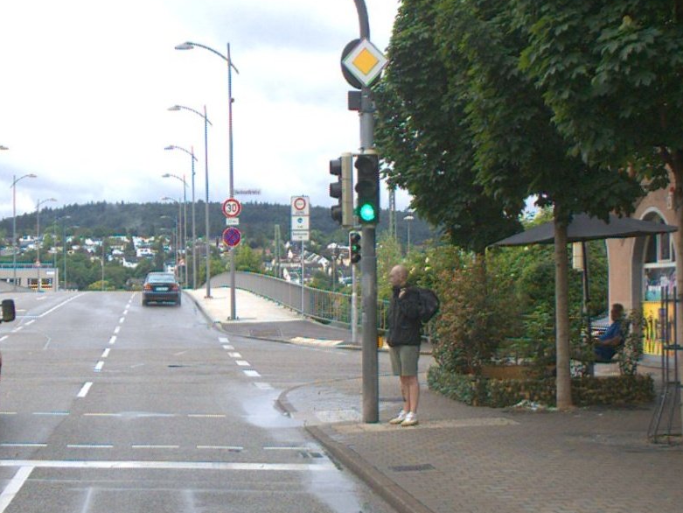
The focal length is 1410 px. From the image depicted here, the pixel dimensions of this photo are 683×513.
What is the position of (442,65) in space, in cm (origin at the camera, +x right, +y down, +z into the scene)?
(155, -280, 2210)

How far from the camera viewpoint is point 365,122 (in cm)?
2397

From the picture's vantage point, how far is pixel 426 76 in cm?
2184

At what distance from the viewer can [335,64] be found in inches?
683

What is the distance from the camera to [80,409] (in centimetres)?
1941

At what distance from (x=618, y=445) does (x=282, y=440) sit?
3805mm

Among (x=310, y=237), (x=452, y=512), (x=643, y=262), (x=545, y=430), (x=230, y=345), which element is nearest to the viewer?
(x=452, y=512)

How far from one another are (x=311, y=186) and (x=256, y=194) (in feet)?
5.99

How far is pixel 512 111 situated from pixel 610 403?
13.2 ft

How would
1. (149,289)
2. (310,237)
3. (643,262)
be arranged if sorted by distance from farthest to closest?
(149,289) > (310,237) > (643,262)

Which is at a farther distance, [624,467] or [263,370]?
[263,370]

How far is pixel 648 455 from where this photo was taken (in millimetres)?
12902

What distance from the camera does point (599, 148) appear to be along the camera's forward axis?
14042 millimetres

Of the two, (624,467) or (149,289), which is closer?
(624,467)

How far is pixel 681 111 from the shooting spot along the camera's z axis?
45.7 ft

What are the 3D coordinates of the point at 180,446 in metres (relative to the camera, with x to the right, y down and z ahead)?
(-1.72, 1.93, 14.98)

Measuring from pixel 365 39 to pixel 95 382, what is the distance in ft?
32.9

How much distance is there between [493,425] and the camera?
16.4 meters

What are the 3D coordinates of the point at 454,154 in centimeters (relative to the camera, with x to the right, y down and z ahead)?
(173, -151, 2240)

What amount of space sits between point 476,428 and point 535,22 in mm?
4343

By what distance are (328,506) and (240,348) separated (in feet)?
82.3

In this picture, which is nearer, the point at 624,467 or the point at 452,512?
the point at 452,512

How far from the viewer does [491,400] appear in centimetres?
1912
